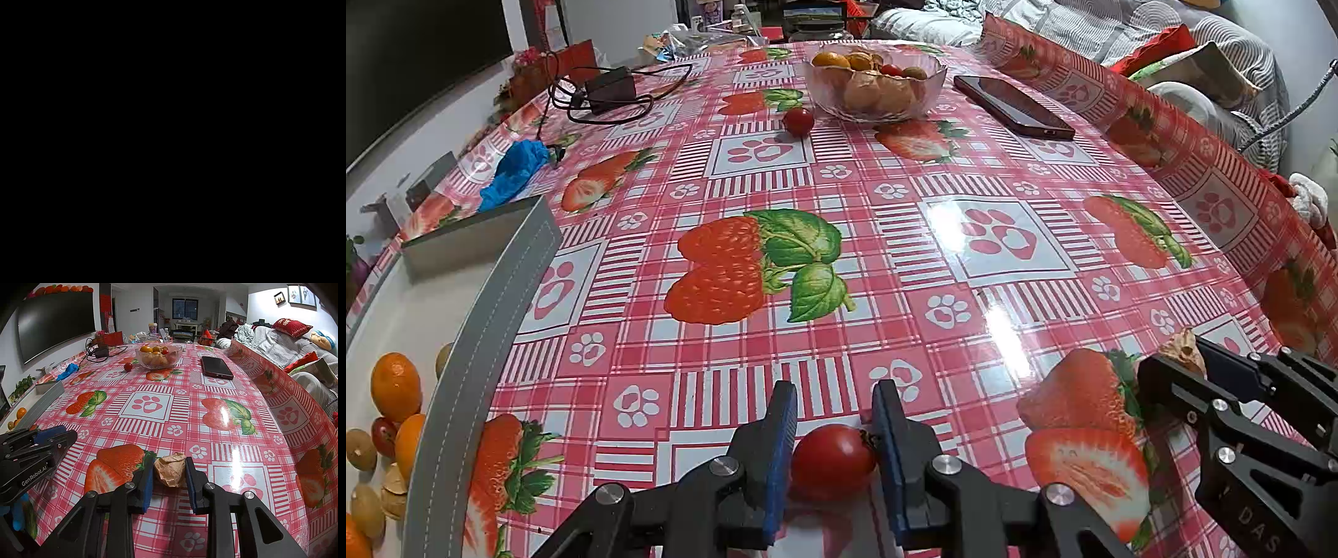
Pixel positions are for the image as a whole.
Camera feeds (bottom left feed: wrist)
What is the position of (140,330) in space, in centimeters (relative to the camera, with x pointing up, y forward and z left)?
(330.7, 344.2, 101.0)

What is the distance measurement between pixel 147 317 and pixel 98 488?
4863 mm

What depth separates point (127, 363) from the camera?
0.291 m

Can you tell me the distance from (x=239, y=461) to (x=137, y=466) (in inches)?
4.31

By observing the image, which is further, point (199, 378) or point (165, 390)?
point (199, 378)

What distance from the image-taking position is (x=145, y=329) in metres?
3.437

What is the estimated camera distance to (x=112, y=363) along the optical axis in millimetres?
359

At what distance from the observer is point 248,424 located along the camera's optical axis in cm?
16.7

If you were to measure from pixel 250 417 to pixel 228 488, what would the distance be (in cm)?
12.3

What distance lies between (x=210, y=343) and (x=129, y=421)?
7.992 ft

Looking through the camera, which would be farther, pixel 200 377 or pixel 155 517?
pixel 200 377

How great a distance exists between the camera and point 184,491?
107 mm

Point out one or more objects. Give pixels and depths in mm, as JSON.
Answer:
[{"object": "papery brown husk fruit", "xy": [169, 469], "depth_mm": 101}]

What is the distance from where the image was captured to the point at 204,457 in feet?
0.436

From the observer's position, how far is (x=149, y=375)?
0.276 metres

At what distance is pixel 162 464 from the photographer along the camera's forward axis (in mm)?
105

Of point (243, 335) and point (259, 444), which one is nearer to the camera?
point (259, 444)

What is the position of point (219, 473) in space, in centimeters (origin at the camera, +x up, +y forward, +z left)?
(-4.6, 11.9, -5.0)
